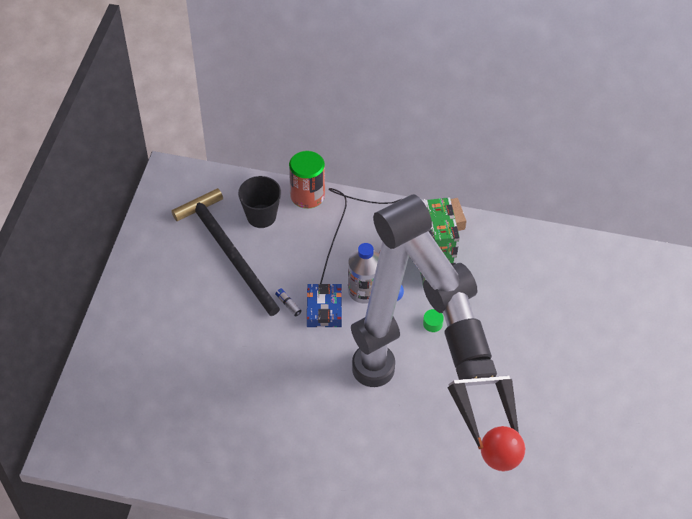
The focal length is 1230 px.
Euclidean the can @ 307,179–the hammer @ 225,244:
22 centimetres
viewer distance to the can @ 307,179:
253 centimetres
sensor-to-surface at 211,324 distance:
245 centimetres
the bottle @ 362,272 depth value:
240 centimetres
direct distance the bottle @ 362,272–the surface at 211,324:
32 centimetres
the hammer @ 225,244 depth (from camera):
253 centimetres
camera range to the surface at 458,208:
258 centimetres
